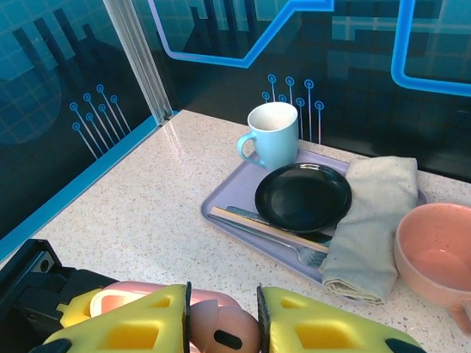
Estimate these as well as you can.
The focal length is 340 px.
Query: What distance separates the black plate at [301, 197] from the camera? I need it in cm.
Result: Approximately 54.3 cm
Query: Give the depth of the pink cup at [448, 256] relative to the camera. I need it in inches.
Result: Approximately 16.7 in
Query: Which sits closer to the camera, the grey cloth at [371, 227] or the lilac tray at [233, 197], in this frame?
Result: The grey cloth
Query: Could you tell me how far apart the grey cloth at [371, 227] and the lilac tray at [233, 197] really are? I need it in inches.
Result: Approximately 9.1 in
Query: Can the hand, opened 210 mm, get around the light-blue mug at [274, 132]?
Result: Yes
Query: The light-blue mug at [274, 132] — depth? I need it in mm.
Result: Approximately 535 mm
